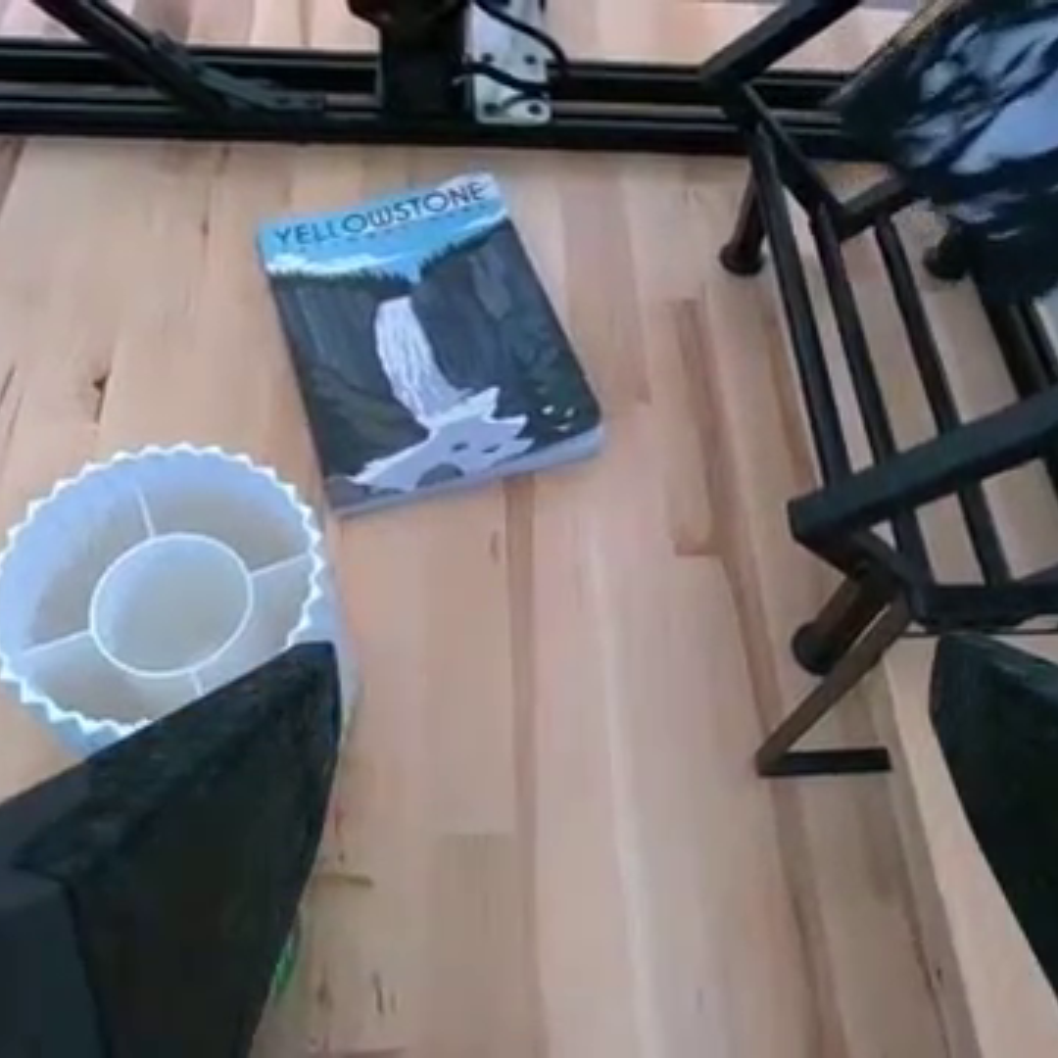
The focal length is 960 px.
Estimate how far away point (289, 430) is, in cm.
52.7
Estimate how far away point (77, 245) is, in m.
0.58
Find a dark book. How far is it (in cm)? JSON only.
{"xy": [451, 401], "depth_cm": 52.9}
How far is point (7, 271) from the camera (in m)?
0.57
